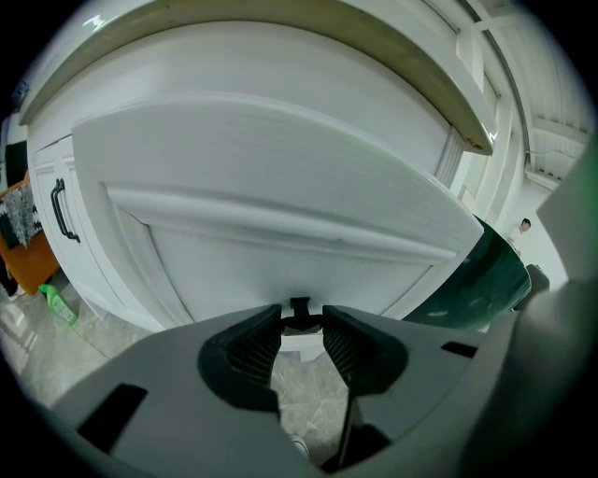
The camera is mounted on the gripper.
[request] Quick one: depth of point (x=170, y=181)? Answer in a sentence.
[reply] The z-distance from the camera to point (x=170, y=181) is 46 mm.
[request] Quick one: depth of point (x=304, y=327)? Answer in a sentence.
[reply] The z-distance from the camera to point (x=304, y=327) is 93 mm.
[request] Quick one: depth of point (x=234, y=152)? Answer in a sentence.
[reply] The z-distance from the camera to point (x=234, y=152) is 46 mm.
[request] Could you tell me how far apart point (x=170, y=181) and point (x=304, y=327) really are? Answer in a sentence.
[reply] Measured point to point, point (x=170, y=181) and point (x=304, y=327) are 117 mm apart.
